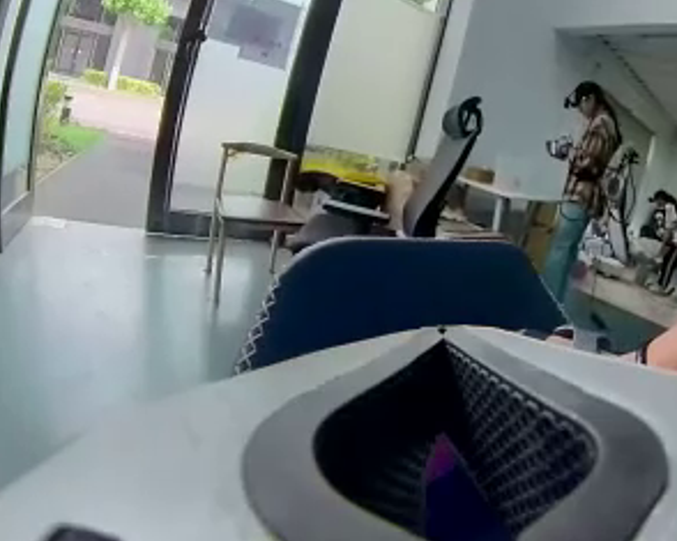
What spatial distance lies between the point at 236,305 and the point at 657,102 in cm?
600.5

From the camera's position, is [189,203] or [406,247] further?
[189,203]

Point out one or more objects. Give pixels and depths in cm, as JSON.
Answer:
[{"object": "chair", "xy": [392, 275], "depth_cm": 29.2}]

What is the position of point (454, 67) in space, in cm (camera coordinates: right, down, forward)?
(80.0, -144.9, 211.2)

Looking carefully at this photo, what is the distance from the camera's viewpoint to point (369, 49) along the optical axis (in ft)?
6.904

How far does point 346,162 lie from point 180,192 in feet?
3.726

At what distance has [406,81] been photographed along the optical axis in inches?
90.98

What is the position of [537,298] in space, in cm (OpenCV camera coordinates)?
(22.8, 4.4, 37.4)

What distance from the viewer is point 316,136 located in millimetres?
2301

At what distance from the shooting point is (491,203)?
236.2 centimetres

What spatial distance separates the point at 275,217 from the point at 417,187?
2.249 ft

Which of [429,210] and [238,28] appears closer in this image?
[429,210]

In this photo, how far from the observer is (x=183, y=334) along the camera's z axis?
142.5 centimetres

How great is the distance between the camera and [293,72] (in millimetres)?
1995

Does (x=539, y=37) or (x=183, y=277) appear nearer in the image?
(x=183, y=277)

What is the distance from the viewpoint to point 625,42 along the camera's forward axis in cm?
229.1

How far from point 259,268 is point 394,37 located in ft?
6.053

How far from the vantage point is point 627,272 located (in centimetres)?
365.6
